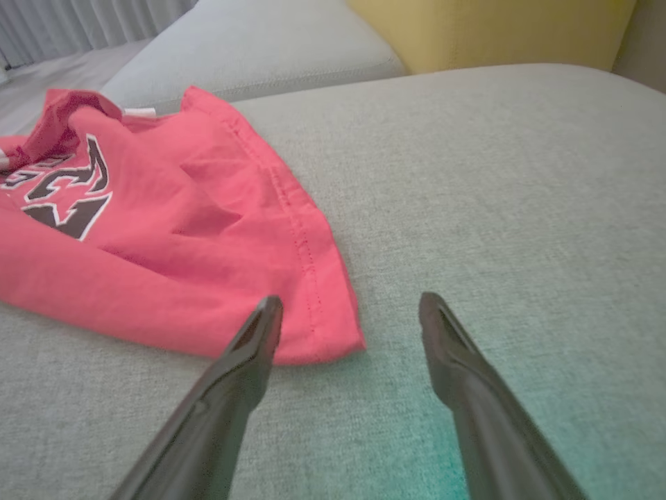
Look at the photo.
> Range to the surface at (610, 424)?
Around 10.2 centimetres.
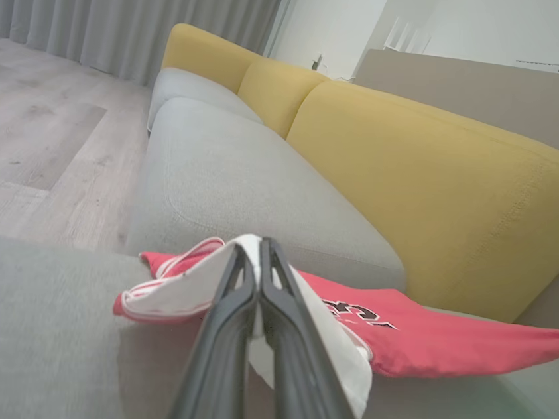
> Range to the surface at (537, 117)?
Around 93.8 centimetres.
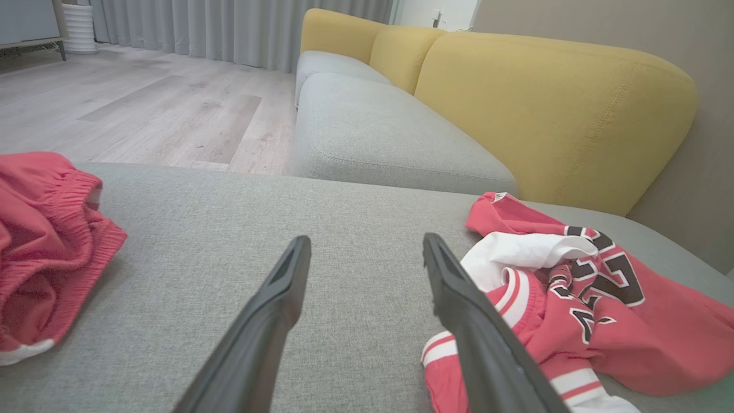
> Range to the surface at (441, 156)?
Around 68.9 centimetres.
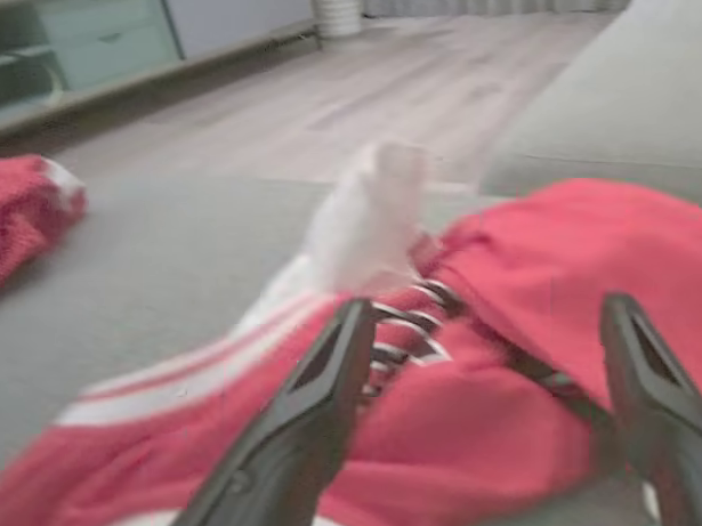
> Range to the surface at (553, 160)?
Around 56.5 centimetres.
